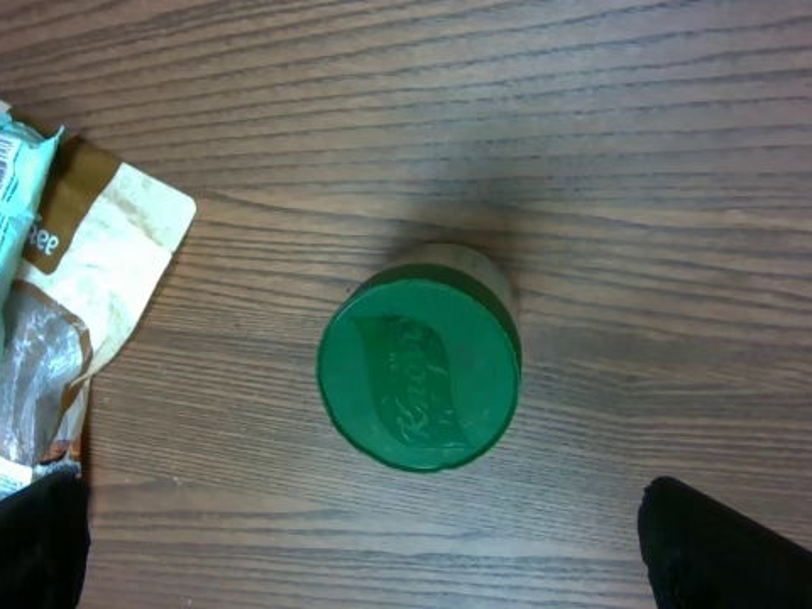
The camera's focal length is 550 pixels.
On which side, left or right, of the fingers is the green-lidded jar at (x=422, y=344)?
right
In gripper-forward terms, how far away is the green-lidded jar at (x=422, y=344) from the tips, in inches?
3.0
